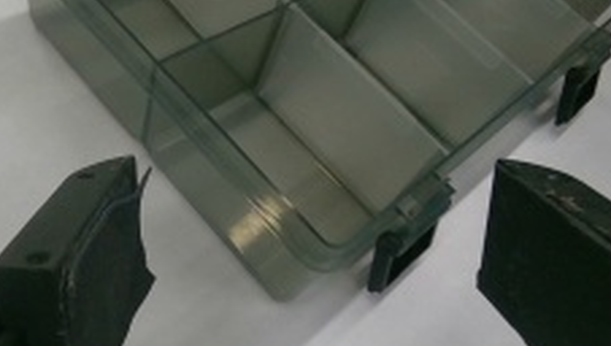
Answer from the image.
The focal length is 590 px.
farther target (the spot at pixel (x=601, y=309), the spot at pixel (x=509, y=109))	the spot at pixel (x=509, y=109)
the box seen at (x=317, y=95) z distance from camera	0.184 m
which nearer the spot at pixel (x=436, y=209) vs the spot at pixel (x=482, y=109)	the spot at pixel (x=436, y=209)
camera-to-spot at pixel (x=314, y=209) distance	0.188 m
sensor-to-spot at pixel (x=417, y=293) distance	0.184 m
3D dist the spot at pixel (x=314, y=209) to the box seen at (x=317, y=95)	0.036 m
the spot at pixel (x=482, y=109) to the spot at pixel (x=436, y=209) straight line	0.056 m
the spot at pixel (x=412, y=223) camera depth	0.157 m
